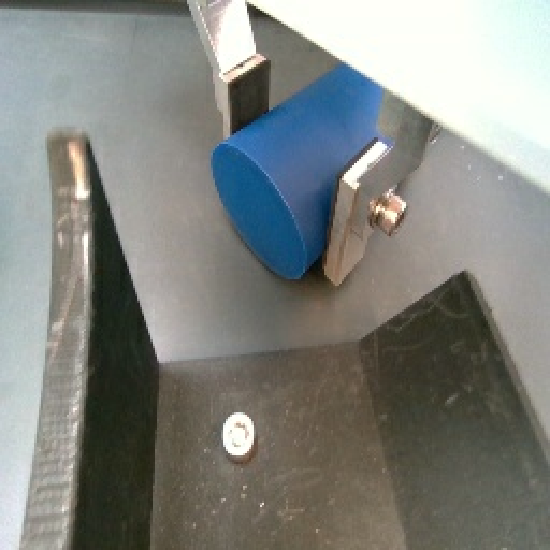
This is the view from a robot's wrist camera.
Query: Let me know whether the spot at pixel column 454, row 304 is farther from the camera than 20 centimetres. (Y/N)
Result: N.
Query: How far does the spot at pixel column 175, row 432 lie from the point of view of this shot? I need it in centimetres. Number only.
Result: 10.2
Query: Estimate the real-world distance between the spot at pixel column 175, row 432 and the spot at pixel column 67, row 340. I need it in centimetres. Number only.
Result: 5.5
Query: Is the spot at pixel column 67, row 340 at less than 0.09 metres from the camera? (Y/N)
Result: Y.
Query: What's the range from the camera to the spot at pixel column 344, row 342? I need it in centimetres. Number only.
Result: 12.2
